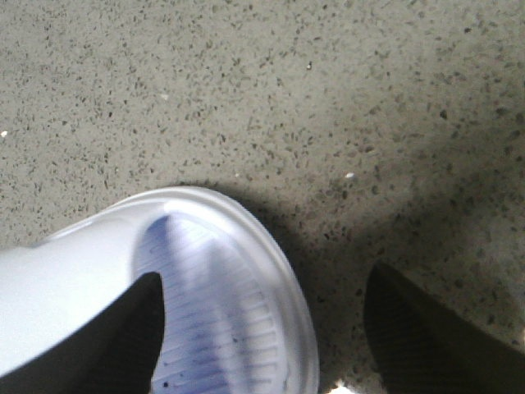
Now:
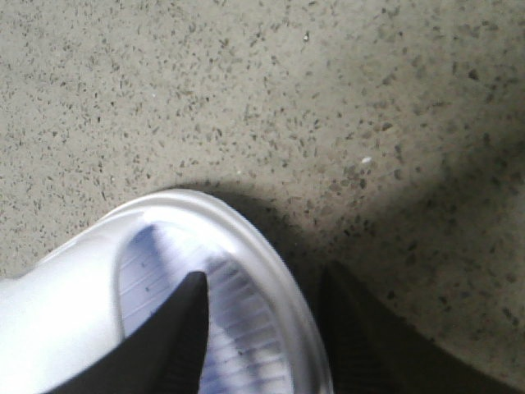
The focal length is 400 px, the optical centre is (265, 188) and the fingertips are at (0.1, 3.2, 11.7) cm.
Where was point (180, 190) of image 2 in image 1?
[189, 186]
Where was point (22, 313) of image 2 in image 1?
[37, 279]
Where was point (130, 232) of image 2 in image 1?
[150, 219]
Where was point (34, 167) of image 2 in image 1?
[40, 152]
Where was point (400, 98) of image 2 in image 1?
[383, 127]
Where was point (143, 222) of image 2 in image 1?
[162, 211]
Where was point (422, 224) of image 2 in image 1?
[390, 233]
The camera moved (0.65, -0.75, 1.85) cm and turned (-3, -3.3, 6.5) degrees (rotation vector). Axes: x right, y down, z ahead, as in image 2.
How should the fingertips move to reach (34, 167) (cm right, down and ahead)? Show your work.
In image 1: (40, 152)
Lens distortion: small
With the camera's turn undone = (40, 152) rotated by (3, 3.3, -6.5) degrees = (65, 156)
Disparity in x = 65 - 34 = 31 px
Pixels from centre = 65 - 265 = -200 px
Depth = (focal length * move right - pixels from centre * move ahead) / disparity = (400 * 0.65 - (-200) * 1.85) / 31 = (260 - (-370)) / 31 = 630 / 31 = 20.3 cm
Right of the camera = (x - centre x) * depth / focal length = (34 - 265) * 20.3 / 400 = -11.7 cm
Down from the camera = (y - centre y) * depth / focal length = (167 - 188) * 20.3 / 400 = -1.1 cm
From the fingertips = (right, down, depth) - fingertips = (-11.7, -1.1, 20.3) - (0.1, 3.2, 11.7) = (-11.8, -4.3, 8.6) cm
Between the fingers? no
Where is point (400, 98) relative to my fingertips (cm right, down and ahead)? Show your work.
In image 1: (383, 127)
Lens distortion: small
With the camera's turn undone = (383, 127) rotated by (3, 3.3, -6.5) degrees = (401, 89)
Disparity in y = 89 - 98 = -9 px, too small to triangulate
Depth ~ 12.1 cm
Right of the camera = (x - centre x) * depth / focal length = (400 - 265) * 12.1 / 400 = 4.1 cm
Down from the camera = (y - centre y) * depth / focal length = (98 - 188) * 12.1 / 400 = -2.7 cm
From the fingertips = (right, down, depth) - fingertips = (4.1, -2.7, 12.1) - (0.1, 3.2, 11.7) = (4.0, -5.9, 0.4) cm
Between the fingers? no
